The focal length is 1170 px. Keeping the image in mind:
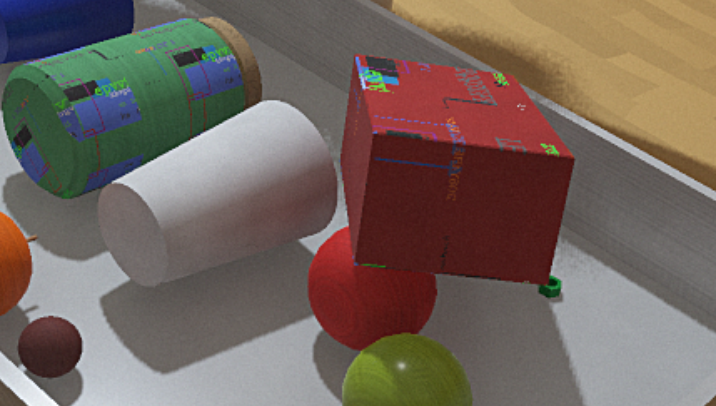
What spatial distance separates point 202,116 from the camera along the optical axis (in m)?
0.720

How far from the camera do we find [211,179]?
2.032 ft

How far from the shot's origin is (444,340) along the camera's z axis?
2.124 feet

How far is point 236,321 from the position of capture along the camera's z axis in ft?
2.090

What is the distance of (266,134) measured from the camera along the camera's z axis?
2.126 ft

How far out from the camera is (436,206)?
546mm

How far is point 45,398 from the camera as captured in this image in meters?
0.473
